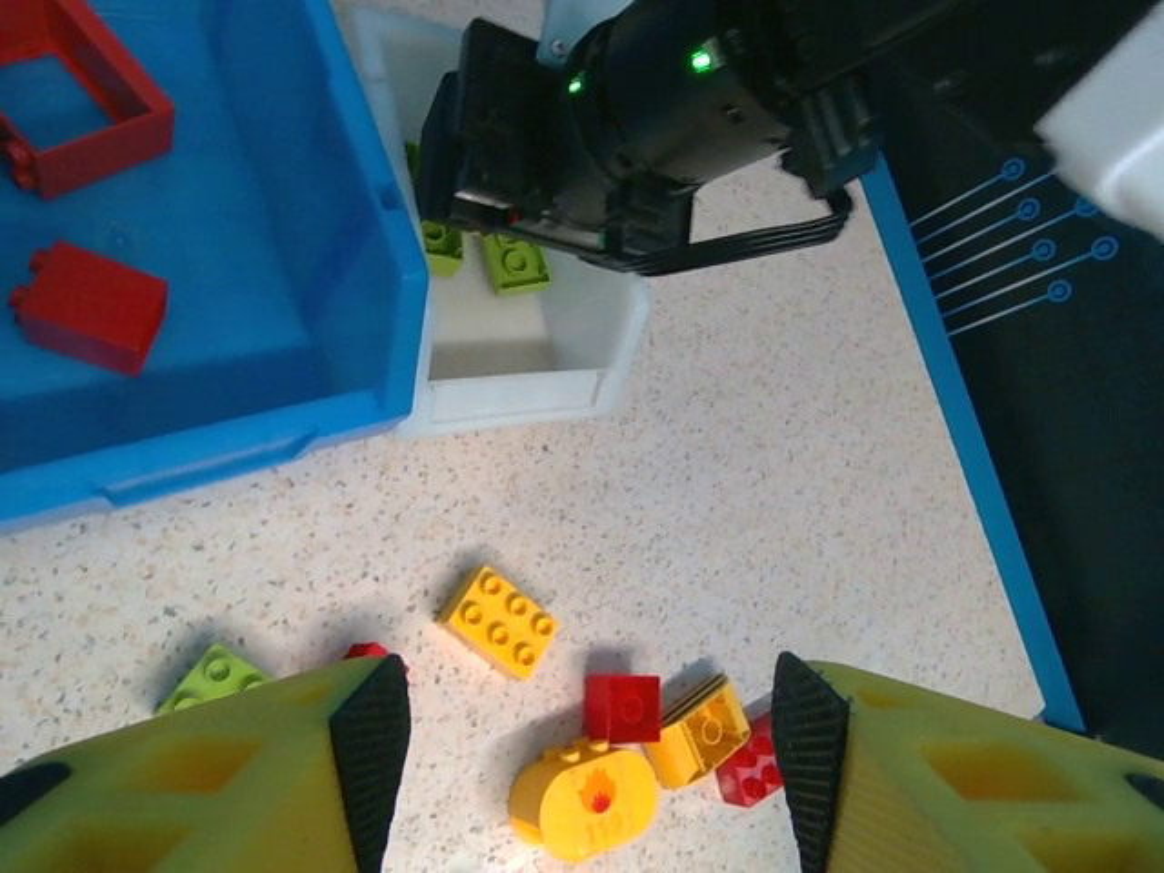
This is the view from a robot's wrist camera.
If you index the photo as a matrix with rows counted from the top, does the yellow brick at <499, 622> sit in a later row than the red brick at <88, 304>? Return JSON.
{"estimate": "yes"}
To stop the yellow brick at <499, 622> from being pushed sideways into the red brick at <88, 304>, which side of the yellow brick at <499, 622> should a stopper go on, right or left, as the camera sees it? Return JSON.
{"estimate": "left"}
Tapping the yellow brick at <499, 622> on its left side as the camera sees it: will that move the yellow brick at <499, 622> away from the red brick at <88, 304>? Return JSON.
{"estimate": "yes"}
